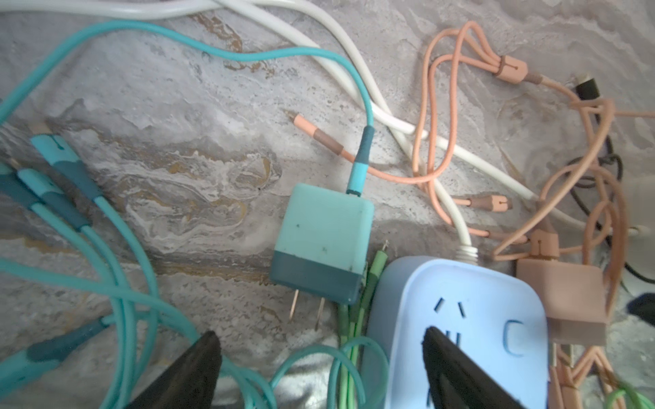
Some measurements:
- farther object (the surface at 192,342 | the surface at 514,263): surface at 514,263
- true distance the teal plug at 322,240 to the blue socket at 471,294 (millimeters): 83
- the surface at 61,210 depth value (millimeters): 98
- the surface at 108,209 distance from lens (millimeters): 105
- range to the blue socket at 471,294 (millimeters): 119
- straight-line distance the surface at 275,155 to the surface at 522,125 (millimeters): 200
